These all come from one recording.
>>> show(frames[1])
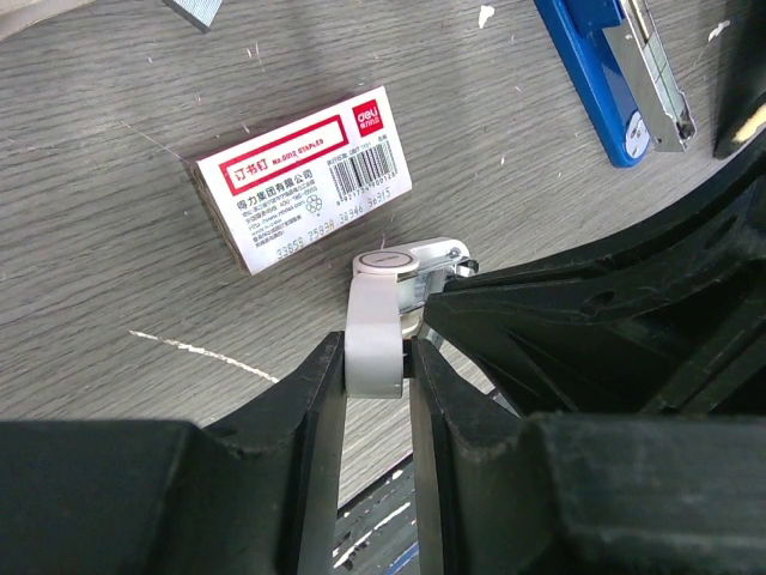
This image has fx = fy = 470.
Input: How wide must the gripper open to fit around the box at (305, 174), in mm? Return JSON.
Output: {"result_mm": 37}
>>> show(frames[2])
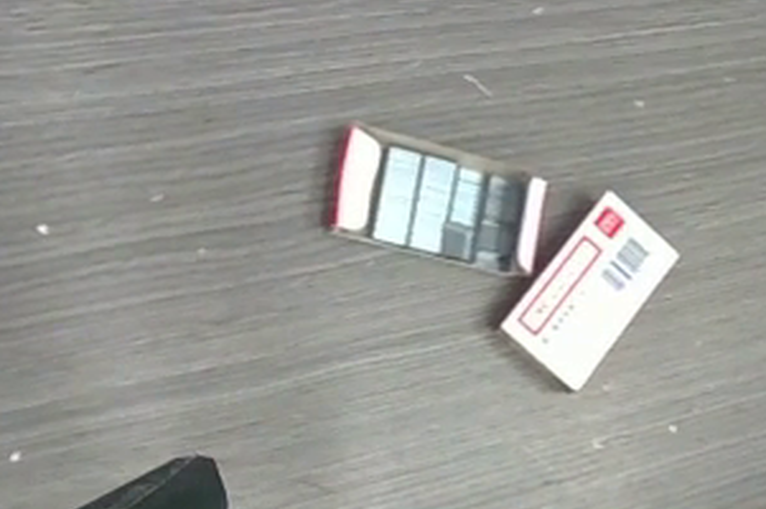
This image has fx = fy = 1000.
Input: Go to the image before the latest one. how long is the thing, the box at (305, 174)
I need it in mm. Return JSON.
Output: {"result_mm": 68}
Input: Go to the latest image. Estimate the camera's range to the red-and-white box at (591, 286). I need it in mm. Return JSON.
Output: {"result_mm": 372}
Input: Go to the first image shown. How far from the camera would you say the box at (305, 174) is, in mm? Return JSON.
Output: {"result_mm": 149}
